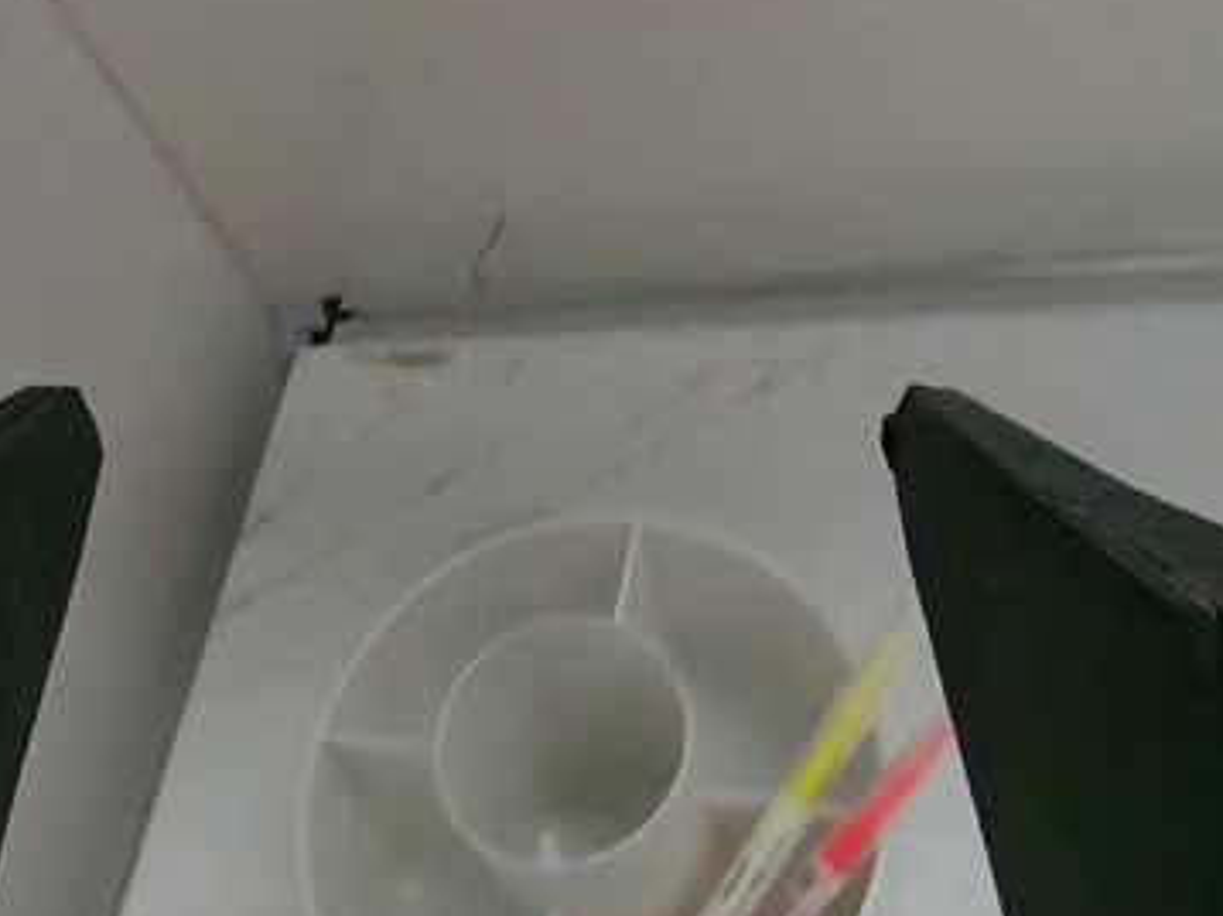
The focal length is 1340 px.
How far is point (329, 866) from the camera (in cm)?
33.0
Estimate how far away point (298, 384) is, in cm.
56.7
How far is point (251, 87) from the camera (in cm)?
52.2
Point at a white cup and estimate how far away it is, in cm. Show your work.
Pixel: (568, 746)
Endpoints: (466, 667), (705, 877)
Span in the image = sqrt((705 - 466)^2 + (877 - 667)^2) = 318 px
Physical span: about 7.6 cm
Distance = focal length * physical span / span in the image = 1340 * 7.6 / 318 = 32.0 cm
